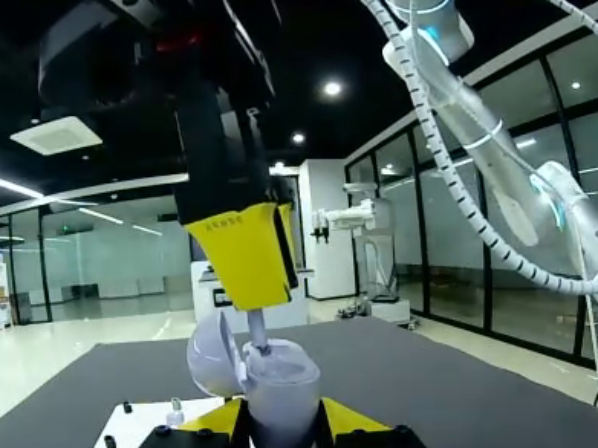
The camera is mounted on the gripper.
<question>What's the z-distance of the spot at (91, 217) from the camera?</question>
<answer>4.29 metres</answer>
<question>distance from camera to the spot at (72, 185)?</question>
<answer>4.13 metres</answer>
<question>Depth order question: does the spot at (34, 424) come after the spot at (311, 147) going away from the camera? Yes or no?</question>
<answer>No</answer>
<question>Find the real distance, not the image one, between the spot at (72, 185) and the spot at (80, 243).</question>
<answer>0.93 metres</answer>
